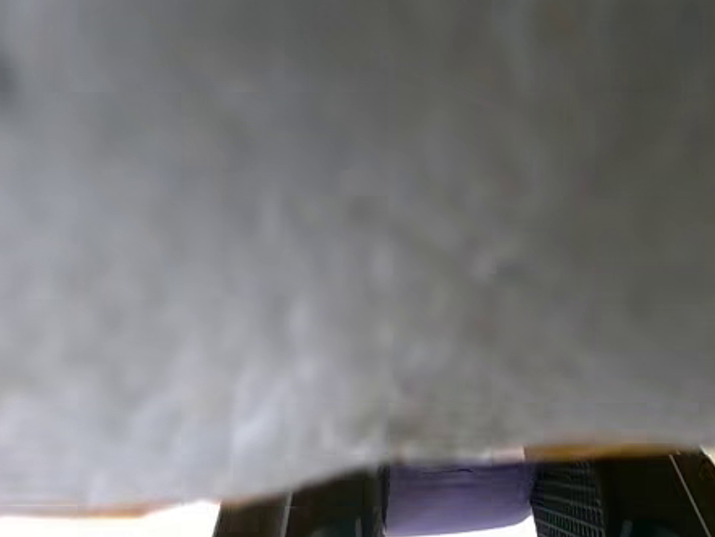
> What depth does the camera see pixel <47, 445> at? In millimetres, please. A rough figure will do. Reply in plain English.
Its depth is about 67 mm.
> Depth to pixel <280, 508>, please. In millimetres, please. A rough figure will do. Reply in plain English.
Somewhere near 69 mm.
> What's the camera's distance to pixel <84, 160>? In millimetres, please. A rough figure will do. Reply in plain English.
Somewhere near 56 mm.
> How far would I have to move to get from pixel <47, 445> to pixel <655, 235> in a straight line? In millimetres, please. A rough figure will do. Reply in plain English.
Best guess: 65 mm.
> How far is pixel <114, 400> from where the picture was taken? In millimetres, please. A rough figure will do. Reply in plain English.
Approximately 66 mm.
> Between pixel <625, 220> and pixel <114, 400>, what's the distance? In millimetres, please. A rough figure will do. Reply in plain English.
Straight line: 54 mm.
